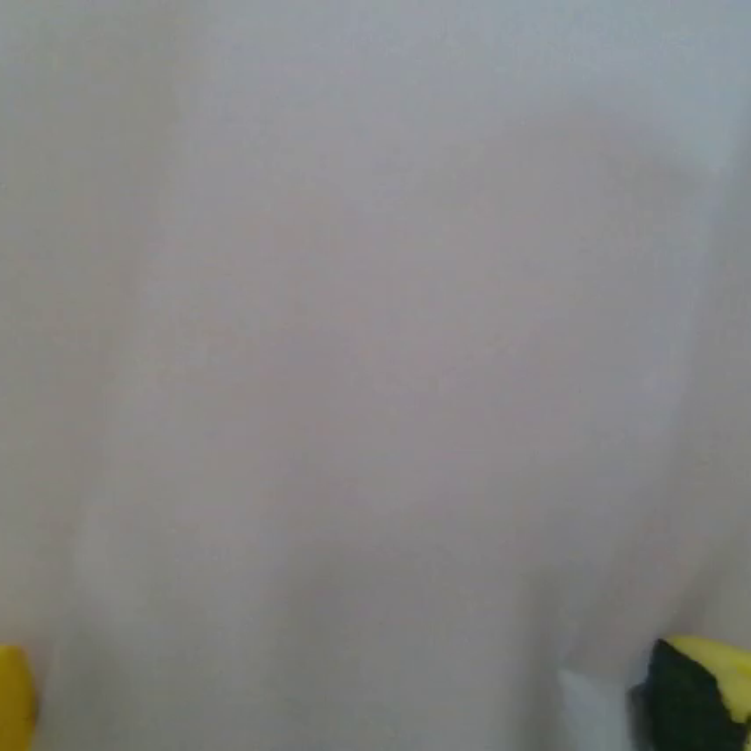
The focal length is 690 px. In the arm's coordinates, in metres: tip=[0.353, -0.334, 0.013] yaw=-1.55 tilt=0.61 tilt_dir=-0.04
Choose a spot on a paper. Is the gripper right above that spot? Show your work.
Paper: pixel (327, 372)
Spot straight below the gripper: (344, 678)
Gap right in the image ~ -0.002 m
Gap up in the image ~ 0.042 m
Image right, in the arm's axes = (cos(yaw), sin(yaw)) = (cos(-1.55), sin(-1.55)) = (0.021, -1.000)
Image up, in the arm's axes = (-sin(yaw), cos(yaw)) = (1.000, 0.021)
Move = gap right * image right + gap up * image up = -0.002 * (0.021, -1.000) + 0.042 * (1.000, 0.021) = (0.042, 0.003) m
Goal = tip + move = (0.353, -0.334) + (0.042, 0.003) = (0.395, -0.331) m
Distance to move = sqrt(0.042**2 + 0.003**2) = 0.042 m
Lined up (within 0.02 m)? 0.042 >= 0.02, so no
